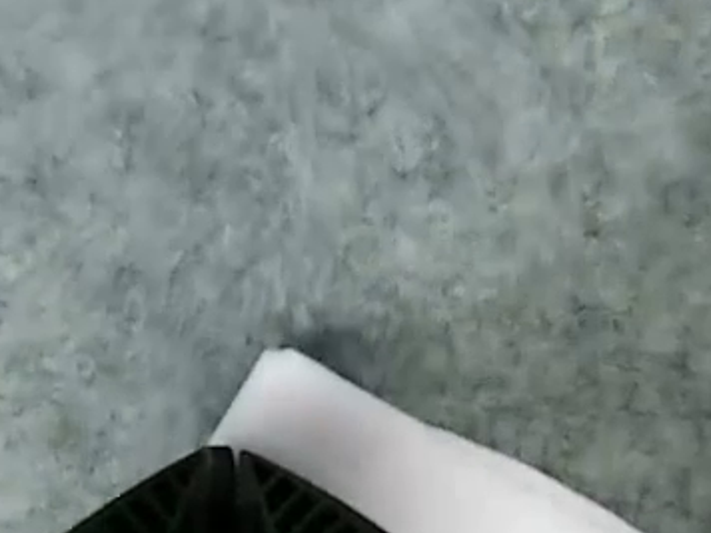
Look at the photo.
Operator: depth of pixel column 12, row 274
In m, please.
Robot: 0.111 m
Operator: Tell me the distance from the viewpoint to pixel column 682, row 342. In m, please.
Robot: 0.127 m
Operator: What's the depth of pixel column 406, row 472 in this frame? In m, please.
Robot: 0.124 m
Operator: the depth at pixel column 36, row 214? In m, please.
Robot: 0.108 m
